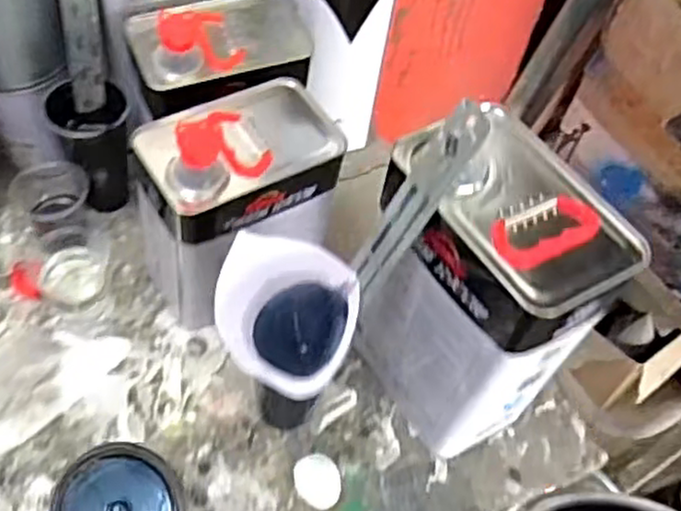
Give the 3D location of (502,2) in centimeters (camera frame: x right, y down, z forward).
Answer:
(19.3, -31.0, 92.3)

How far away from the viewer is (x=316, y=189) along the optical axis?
62.7cm

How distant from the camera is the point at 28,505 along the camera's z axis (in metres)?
0.572

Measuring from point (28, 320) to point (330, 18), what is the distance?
1.382 feet

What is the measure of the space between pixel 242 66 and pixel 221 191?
5.99 inches

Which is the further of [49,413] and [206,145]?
[49,413]

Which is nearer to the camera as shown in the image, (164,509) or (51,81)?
(164,509)

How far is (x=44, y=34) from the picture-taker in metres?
0.688

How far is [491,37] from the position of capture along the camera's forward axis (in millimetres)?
964

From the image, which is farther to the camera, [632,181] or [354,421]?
[632,181]

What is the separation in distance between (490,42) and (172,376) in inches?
24.07

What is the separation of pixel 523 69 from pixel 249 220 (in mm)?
599

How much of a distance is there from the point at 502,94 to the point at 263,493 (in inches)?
27.09

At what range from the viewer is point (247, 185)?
1.946 ft

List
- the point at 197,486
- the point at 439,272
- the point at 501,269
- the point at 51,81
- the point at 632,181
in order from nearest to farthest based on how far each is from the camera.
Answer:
1. the point at 501,269
2. the point at 439,272
3. the point at 197,486
4. the point at 51,81
5. the point at 632,181

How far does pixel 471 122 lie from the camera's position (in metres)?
0.466

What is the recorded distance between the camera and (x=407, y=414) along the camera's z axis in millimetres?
672

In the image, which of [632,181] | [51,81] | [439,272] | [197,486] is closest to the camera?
[439,272]

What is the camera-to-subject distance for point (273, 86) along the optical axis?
64.9cm

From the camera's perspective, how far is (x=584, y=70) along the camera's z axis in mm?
966

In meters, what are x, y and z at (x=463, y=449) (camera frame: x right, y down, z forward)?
(0.106, 0.172, 0.642)

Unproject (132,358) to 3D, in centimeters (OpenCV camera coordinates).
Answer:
(-20.0, 9.9, 66.0)

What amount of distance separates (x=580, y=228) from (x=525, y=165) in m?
0.064
